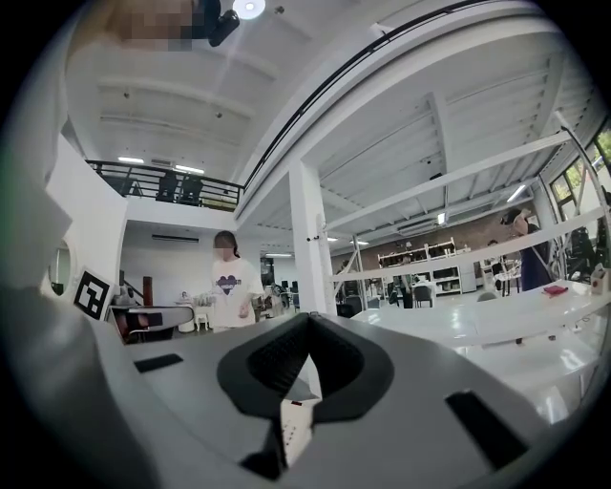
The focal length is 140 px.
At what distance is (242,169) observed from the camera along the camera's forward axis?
4322 mm

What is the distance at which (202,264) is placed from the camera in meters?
3.53

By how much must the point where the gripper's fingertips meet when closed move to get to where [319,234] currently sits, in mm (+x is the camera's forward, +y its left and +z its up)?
(1134, -95, 126)

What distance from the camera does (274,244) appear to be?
211.08 inches

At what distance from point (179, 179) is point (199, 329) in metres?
3.84

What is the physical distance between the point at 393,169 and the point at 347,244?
3127mm

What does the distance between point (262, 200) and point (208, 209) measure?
1899mm

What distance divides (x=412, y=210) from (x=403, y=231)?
4.16 meters

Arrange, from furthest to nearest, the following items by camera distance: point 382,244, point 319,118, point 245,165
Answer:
point 382,244
point 245,165
point 319,118

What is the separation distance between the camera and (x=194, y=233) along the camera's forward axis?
11.495ft

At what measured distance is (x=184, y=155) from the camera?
14.090 feet

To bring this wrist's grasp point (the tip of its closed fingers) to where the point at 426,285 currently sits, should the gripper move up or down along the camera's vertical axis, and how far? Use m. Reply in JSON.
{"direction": "down", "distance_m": 1.038}

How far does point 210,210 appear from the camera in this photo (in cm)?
298.1

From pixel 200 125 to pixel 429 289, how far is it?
8.36m

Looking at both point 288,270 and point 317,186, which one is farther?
point 288,270

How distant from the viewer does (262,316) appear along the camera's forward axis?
154.31 inches

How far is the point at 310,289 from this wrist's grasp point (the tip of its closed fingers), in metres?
1.07

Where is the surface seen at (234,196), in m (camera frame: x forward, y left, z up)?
(3.583, 2.038, 1.271)

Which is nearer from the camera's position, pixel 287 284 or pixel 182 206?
pixel 182 206

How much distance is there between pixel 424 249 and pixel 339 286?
4744 millimetres

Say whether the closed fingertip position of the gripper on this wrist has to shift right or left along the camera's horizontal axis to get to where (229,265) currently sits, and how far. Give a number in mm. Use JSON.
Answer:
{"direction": "left", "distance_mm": 739}

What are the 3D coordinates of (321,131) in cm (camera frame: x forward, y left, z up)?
(115.4, -11.3, 104.4)

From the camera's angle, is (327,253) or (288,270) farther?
(288,270)

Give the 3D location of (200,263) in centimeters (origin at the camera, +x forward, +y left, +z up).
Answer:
(350.2, 305.0, -57.1)

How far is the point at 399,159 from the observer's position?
5.600 feet

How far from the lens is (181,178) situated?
285.3 centimetres

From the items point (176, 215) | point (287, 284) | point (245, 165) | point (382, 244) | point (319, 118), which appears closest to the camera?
point (319, 118)
